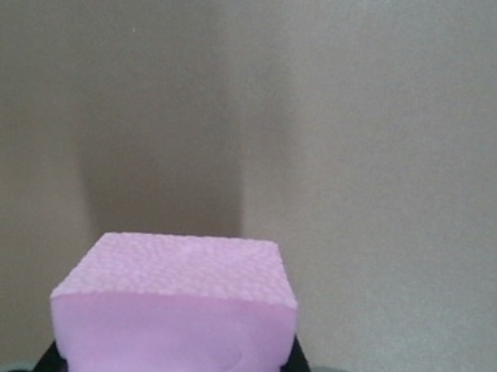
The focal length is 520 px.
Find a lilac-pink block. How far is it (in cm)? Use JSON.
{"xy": [176, 327], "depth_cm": 12.2}
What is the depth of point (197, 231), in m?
0.235
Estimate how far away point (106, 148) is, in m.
0.238
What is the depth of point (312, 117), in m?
0.225
